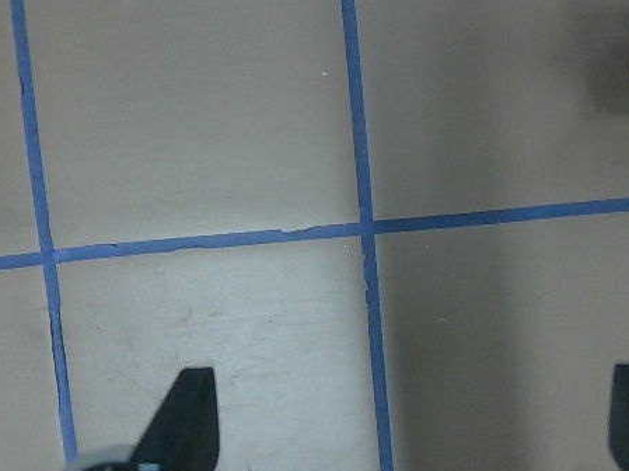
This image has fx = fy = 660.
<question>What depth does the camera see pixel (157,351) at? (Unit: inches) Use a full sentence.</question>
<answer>In camera coordinates, pixel (157,351) has a depth of 20.3in.</answer>
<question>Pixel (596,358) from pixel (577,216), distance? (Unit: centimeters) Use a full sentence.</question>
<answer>A straight line from pixel (596,358) to pixel (577,216) would be 11.0cm long.</answer>
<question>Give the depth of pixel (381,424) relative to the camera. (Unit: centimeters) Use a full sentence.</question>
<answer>Along the camera's viewing axis, pixel (381,424) is 50.7cm out.</answer>
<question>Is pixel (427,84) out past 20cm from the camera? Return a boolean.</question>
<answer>true</answer>
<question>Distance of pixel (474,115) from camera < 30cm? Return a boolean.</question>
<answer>false</answer>
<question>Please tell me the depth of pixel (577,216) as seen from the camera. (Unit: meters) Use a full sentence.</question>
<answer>From where the picture was taken, pixel (577,216) is about 0.478m away.</answer>
